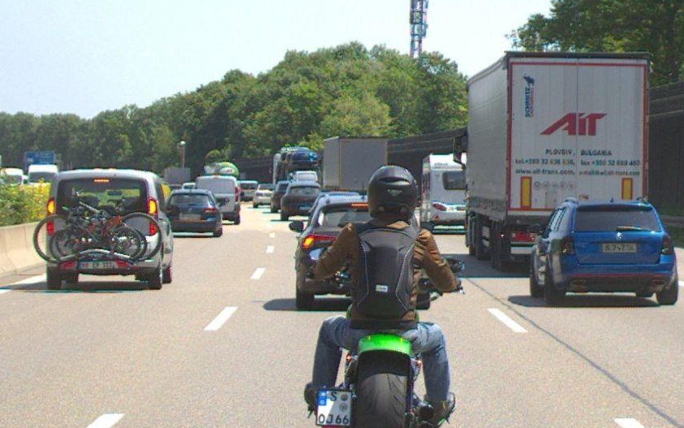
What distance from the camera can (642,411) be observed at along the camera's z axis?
19.4 meters

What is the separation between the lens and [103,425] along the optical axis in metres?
18.0

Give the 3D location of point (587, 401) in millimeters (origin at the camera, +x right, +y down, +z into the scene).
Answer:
(1803, 1366, 20361)

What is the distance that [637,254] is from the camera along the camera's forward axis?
3691cm

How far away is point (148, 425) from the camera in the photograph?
18093 mm

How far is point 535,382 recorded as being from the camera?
22.3 m

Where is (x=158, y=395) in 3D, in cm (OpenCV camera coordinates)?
(-135, 133, 2047)

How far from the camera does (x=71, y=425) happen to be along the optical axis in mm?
18035

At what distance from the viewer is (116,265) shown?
40579mm

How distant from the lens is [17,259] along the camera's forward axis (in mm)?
47130

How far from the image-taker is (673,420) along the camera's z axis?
1866 centimetres
